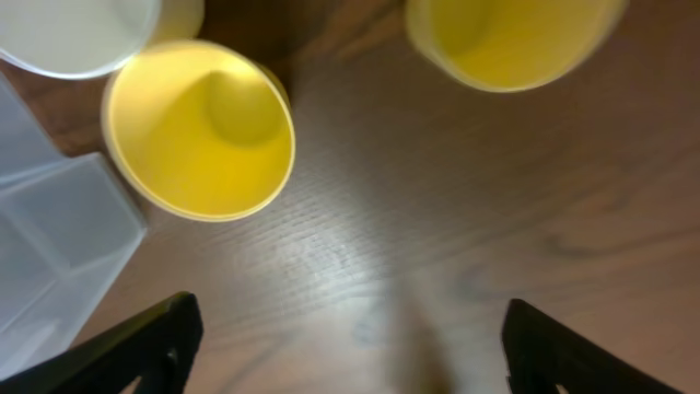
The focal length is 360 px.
Which direction and how far sideways to align the fingertips with the container at 69,38?
left: 11.4 cm
Side of the yellow bowl at 198,127 with respect to the end effector: left or right?
left
What's the distance to the container at 69,38 from the camera position?
14.3 cm
From the hand camera, give the container at 69,38's vertical offset from the gripper centerline.
up: 7.0 cm
